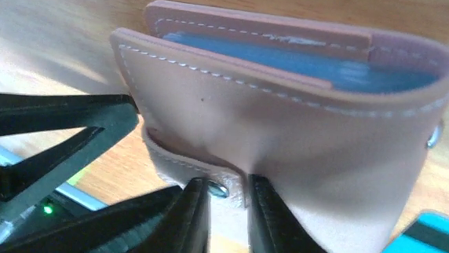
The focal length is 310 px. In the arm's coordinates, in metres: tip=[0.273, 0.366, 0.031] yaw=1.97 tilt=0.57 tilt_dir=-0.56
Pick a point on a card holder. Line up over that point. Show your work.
Card holder: at (327, 109)
Going straight down, the gripper lands at: (229, 192)
Gap right in the image ≈ 0.019 m
Gap up in the image ≈ 0.046 m
Image right, in the arm's axes = (cos(yaw), sin(yaw)) = (cos(1.97), sin(1.97)) = (-0.389, 0.921)
Image up, in the arm's axes = (-sin(yaw), cos(yaw)) = (-0.921, -0.389)
Move = gap right × image right + gap up × image up = 0.019 × (-0.389, 0.921) + 0.046 × (-0.921, -0.389) = (-0.050, 0.000) m
New position = tip + move = (0.273, 0.366) + (-0.050, 0.000) = (0.223, 0.366) m
Length of the move = √((-0.050)² + 0.000²) = 0.050 m
Already lined up (within 0.02 m)? 0.050 ≥ 0.02, so no
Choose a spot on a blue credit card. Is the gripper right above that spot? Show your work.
Blue credit card: at (439, 244)
Going straight down, the gripper lands at: (229, 192)
Gap right in the image ≈ 0.064 m
Gap up in the image ≈ -0.015 m
Image right, in the arm's axes = (cos(yaw), sin(yaw)) = (cos(1.97), sin(1.97)) = (-0.389, 0.921)
Image up, in the arm's axes = (-sin(yaw), cos(yaw)) = (-0.921, -0.389)
Move = gap right × image right + gap up × image up = 0.064 × (-0.389, 0.921) + (-0.015) × (-0.921, -0.389) = (-0.011, 0.065) m
New position = tip + move = (0.273, 0.366) + (-0.011, 0.065) = (0.262, 0.431) m
Length of the move = √((-0.011)² + 0.065²) = 0.066 m
Lined up (within 0.02 m)? 0.066 ≥ 0.02, so no
